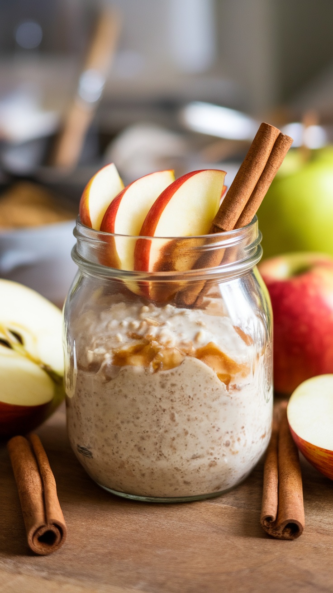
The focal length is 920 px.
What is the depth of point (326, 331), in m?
0.439
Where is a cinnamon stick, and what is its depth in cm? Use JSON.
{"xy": [243, 199], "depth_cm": 34.8}
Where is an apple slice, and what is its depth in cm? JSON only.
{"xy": [179, 216], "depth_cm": 34.3}
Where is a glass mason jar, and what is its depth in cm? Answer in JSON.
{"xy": [168, 362], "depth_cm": 33.4}
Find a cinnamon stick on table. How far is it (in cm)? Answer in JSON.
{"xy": [283, 485], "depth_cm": 35.2}
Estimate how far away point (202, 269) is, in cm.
34.0
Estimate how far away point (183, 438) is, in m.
0.340
